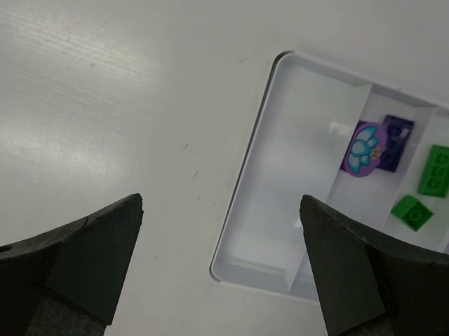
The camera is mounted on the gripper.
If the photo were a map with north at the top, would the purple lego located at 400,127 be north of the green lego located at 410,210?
yes
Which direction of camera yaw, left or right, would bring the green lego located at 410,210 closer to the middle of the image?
right
